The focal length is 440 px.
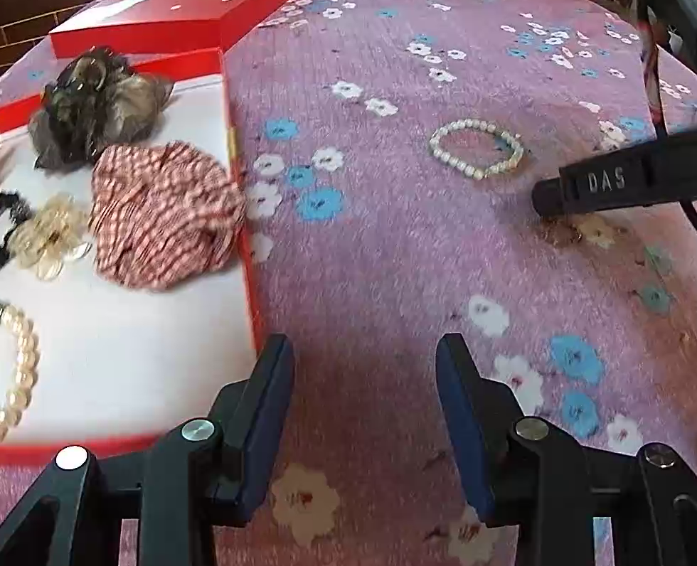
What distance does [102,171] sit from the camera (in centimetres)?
18.2

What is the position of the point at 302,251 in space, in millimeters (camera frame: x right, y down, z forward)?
(-21, -15, 202)

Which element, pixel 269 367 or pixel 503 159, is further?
pixel 503 159

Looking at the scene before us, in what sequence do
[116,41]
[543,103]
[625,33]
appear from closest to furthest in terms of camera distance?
[543,103]
[116,41]
[625,33]

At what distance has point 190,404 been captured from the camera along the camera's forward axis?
0.151 m

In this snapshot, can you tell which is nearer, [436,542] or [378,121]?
[436,542]

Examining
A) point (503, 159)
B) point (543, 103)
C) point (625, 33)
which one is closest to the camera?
point (503, 159)

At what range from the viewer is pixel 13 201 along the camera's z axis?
0.652ft

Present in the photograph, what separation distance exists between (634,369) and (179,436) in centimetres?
17.8

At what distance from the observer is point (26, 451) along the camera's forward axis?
11.7 cm

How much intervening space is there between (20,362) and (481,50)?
0.433 metres

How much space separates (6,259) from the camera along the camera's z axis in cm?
18.1

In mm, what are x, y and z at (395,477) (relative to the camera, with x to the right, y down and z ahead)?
(15, 67, 140)

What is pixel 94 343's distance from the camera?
0.161 meters

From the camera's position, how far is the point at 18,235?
0.173 metres

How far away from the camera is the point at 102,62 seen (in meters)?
0.227

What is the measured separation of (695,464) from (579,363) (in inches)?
2.94

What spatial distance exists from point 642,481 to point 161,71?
13.31 inches

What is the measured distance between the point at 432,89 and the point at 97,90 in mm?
240

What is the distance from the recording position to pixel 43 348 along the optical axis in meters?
0.157

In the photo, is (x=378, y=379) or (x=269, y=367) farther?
(x=378, y=379)

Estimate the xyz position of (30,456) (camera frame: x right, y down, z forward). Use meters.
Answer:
(-0.116, 0.067, 0.120)

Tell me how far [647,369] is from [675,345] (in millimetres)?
25
